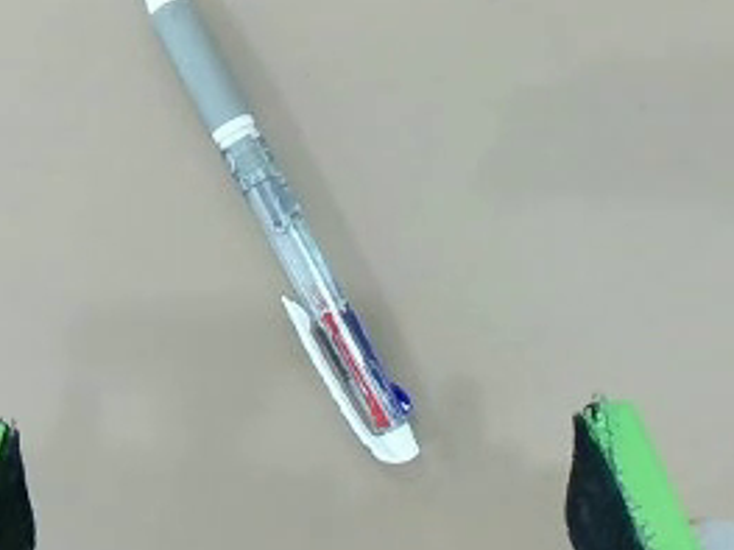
> What's the camera depth reading for the spot at pixel x=297, y=73 in cm? Reply in plain English.
Roughly 24.8 cm.
> The spot at pixel x=660, y=411 closer than 10 cm to the lens? Answer yes or no.
No
> Please tell me the depth of the spot at pixel x=288, y=20 as seen from the camera. In cm, please. Reply in plain English.
Roughly 24.8 cm from the viewpoint.
> depth of the spot at pixel x=565, y=96
In cm, please. Reply in plain English.
24.5 cm from the camera.
